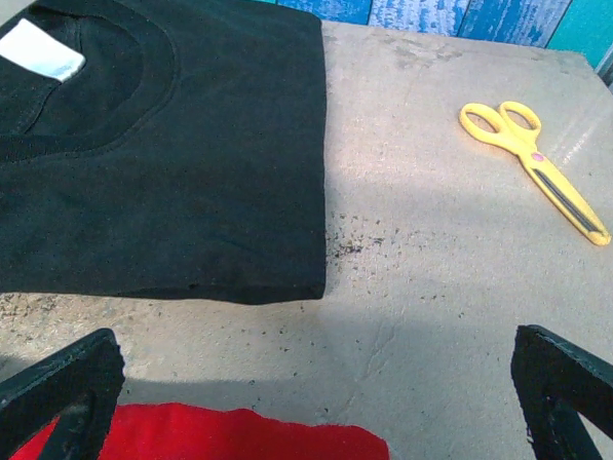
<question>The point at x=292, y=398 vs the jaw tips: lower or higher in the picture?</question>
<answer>lower</answer>
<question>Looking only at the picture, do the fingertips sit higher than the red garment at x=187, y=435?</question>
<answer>yep</answer>
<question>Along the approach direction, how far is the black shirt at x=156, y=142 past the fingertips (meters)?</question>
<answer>0.151 metres</answer>
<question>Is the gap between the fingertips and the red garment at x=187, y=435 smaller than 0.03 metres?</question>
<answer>nope</answer>
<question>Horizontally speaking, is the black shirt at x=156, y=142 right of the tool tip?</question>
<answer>nope</answer>
